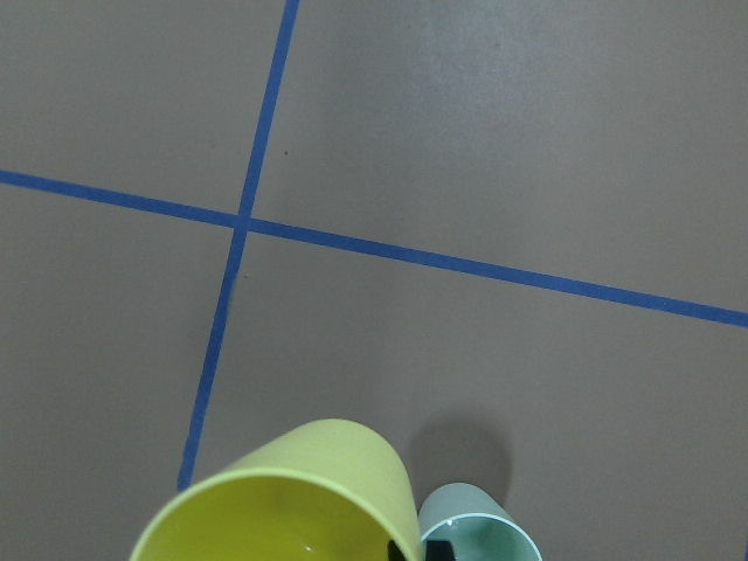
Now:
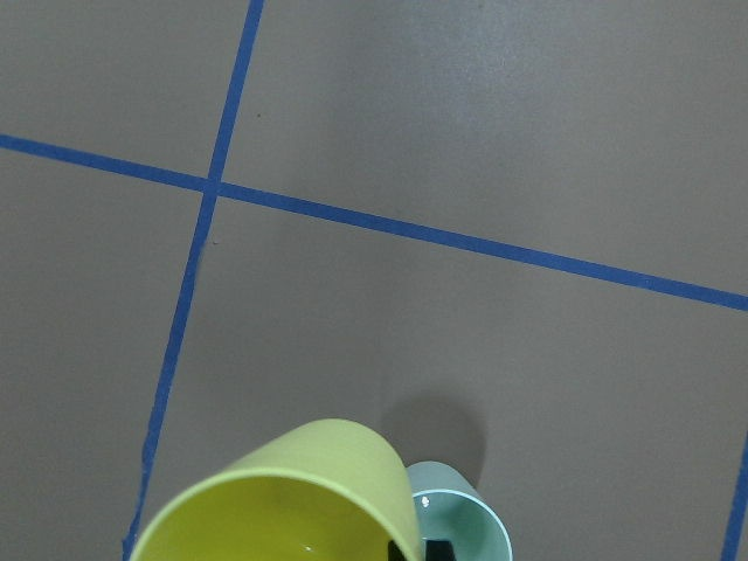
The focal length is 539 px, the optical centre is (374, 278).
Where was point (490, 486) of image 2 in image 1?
[517, 505]
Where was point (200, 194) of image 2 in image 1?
[231, 230]
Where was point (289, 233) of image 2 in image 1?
[317, 265]
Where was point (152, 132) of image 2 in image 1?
[184, 171]
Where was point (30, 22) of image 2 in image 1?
[66, 69]
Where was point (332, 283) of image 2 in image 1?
[360, 312]
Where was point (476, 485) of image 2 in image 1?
[503, 504]
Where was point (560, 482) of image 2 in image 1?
[584, 500]
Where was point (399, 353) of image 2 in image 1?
[425, 379]
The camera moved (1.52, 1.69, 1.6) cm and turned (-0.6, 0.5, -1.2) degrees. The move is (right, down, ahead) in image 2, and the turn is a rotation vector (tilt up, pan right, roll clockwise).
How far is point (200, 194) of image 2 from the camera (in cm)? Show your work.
Match in image 1: (231, 230)
Lens distortion: small
Corrected for the turn = (231, 230) rotated by (0.6, -0.5, 1.2) degrees = (227, 221)
Parallax in x = 227 - 200 = 27 px
Pixels from centre = 227 - 374 = -147 px
Depth = (focal length * move right - pixels from centre * move ahead) / parallax = (539 * 1.52 - (-147) * 1.6) / 27 = (819.28 - (-235.2)) / 27 = 1054.48 / 27 = 39.1 cm
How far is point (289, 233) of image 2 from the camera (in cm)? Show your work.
Match in image 1: (317, 265)
Lens distortion: small
Corrected for the turn = (317, 265) rotated by (0.6, -0.5, 1.2) degrees = (313, 258)
Parallax in y = 258 - 233 = 25 px
Pixels from centre = 258 - 278 = -20 px
Depth = (focal length * move down - pixels from centre * move ahead) / parallax = (539 * 1.69 - (-20) * 1.6) / 25 = (910.91 - (-32)) / 25 = 942.91 / 25 = 37.7 cm
